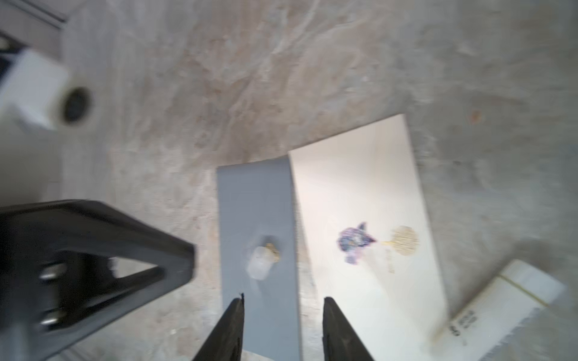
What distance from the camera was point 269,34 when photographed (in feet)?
0.789

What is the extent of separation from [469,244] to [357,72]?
0.171 metres

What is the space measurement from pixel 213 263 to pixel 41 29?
71.7 centimetres

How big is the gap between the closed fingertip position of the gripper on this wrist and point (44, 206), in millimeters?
121

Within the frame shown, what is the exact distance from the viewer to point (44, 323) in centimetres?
9.4

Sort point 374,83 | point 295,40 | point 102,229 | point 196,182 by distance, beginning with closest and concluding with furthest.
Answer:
point 102,229
point 374,83
point 295,40
point 196,182

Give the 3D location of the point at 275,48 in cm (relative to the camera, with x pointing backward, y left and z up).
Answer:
(-23.8, 0.4, 16.1)

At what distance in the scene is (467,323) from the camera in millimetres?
163

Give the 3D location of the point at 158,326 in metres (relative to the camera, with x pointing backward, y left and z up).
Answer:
(-0.333, 0.198, -0.202)

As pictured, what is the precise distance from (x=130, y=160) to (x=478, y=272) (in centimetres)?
48.5

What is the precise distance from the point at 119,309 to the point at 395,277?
0.205 meters

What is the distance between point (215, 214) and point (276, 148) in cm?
12.0

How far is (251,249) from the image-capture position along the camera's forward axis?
25.1 cm

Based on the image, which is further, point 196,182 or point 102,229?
point 196,182

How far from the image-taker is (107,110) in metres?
0.396

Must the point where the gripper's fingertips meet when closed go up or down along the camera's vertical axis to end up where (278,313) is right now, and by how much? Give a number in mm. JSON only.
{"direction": "down", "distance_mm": 78}

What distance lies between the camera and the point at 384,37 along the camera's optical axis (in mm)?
188

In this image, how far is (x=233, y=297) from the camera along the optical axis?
0.863ft

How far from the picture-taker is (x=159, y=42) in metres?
0.328

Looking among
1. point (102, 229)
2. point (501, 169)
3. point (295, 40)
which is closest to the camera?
point (102, 229)

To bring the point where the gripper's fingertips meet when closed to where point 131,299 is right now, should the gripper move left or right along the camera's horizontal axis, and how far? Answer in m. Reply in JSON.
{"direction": "left", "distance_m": 0.080}

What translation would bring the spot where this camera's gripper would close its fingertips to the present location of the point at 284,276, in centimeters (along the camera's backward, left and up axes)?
(-13.7, -0.8, -3.8)

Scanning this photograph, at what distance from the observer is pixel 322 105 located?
0.701ft

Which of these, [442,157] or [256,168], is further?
[256,168]

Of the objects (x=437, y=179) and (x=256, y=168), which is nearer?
(x=437, y=179)

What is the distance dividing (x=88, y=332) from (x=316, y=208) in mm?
184

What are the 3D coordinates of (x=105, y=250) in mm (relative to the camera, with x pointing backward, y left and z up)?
(-103, 88, -26)
